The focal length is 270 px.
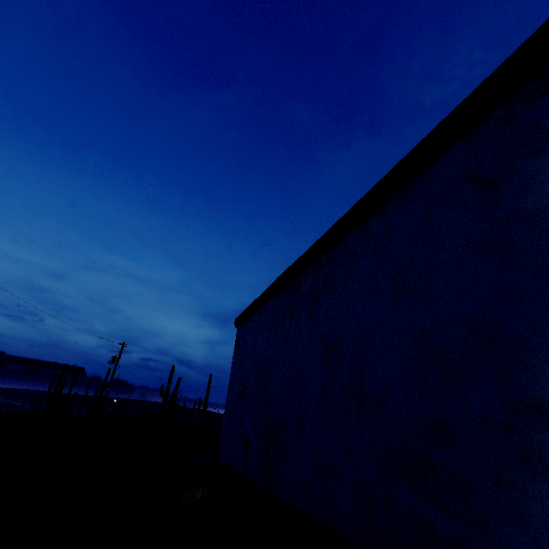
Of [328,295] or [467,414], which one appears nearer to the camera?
[467,414]

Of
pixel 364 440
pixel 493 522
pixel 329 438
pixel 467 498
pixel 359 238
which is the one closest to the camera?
pixel 493 522

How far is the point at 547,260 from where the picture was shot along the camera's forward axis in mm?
1608

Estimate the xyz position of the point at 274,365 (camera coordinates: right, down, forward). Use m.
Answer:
(-0.01, 1.60, 4.80)

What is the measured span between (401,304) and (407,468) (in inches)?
50.4

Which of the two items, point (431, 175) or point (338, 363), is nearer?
point (431, 175)

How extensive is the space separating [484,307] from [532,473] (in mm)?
926

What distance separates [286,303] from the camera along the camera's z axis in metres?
5.02

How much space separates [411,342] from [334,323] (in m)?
1.20

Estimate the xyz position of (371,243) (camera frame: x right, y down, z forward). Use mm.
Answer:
(1128, -363, 3180)

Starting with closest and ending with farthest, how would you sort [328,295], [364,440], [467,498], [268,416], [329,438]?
1. [467,498]
2. [364,440]
3. [329,438]
4. [328,295]
5. [268,416]

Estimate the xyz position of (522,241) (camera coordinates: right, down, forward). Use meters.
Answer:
(1.59, -0.21, 1.75)

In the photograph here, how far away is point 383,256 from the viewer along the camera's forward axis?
2943mm

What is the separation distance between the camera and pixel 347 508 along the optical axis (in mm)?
2480

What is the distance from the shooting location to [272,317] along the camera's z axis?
5500 millimetres

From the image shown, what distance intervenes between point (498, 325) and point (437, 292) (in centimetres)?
51

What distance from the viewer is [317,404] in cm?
332

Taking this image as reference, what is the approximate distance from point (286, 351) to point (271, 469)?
1.66 meters

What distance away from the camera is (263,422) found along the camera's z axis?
15.0 feet

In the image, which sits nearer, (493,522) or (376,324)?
(493,522)

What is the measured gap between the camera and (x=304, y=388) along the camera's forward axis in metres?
3.68

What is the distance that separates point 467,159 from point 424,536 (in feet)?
9.22

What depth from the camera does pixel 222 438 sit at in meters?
6.40
